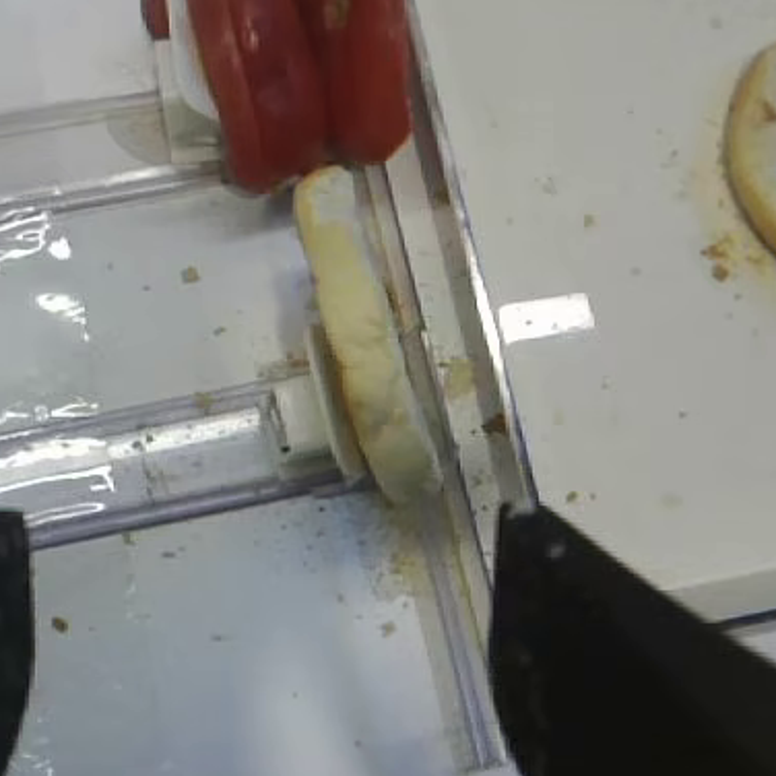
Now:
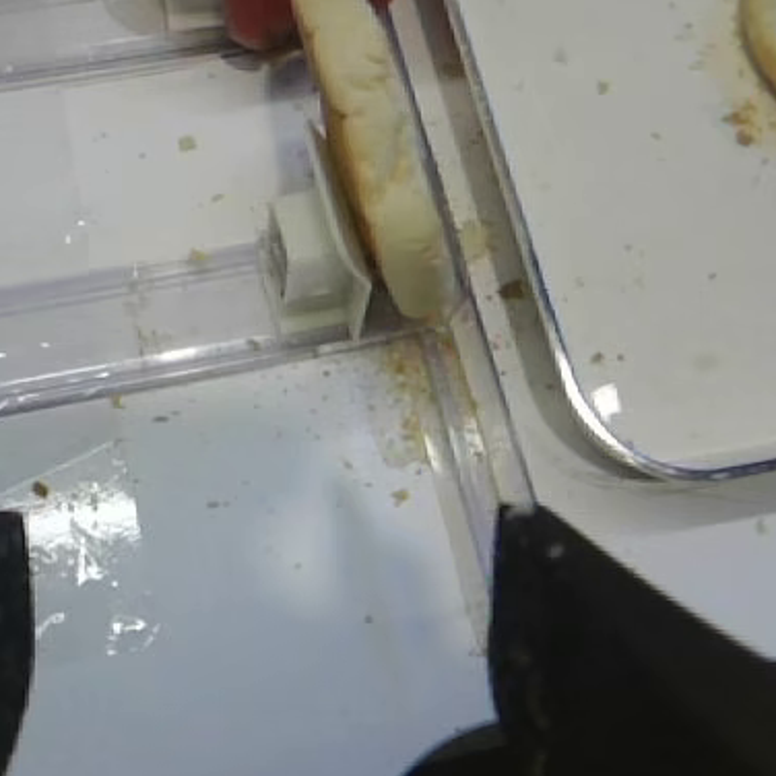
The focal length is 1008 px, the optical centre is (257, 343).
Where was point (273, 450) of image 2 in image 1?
[272, 586]
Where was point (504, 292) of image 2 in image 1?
[487, 426]
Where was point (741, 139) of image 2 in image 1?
[717, 273]
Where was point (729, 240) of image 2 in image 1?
[699, 378]
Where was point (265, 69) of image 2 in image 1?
[264, 197]
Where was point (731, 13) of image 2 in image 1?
[715, 138]
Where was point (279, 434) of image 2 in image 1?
[278, 570]
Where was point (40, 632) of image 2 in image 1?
[64, 761]
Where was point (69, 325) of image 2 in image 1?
[82, 464]
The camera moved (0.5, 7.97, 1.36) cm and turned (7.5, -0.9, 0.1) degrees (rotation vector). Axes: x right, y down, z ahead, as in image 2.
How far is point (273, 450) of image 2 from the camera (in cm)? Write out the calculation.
In image 1: (272, 586)
Lens distortion: small
Corrected for the turn = (272, 586) rotated by (-7.5, 0.9, -0.1) degrees = (289, 731)
Shift in y = 731 - 450 = 281 px
Pixels from centre = 731 - 343 = 388 px
Depth = (focal length × move down - pixels from centre × move ahead) / shift = (1008 × 7.97 - 388 × 1.36) / 281 = (8033.76 - 527.68) / 281 = 7506.08 / 281 = 26.7 cm
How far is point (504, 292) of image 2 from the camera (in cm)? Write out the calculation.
In image 1: (487, 426)
Lens distortion: small
Corrected for the turn = (487, 426) rotated by (-7.5, 0.9, -0.1) degrees = (509, 561)
Shift in y = 561 - 292 = 269 px
Pixels from centre = 561 - 343 = 218 px
Depth = (focal length × move down - pixels from centre × move ahead) / shift = (1008 × 7.97 - 218 × 1.36) / 269 = (8033.76 - 296.48) / 269 = 7737.28 / 269 = 28.8 cm
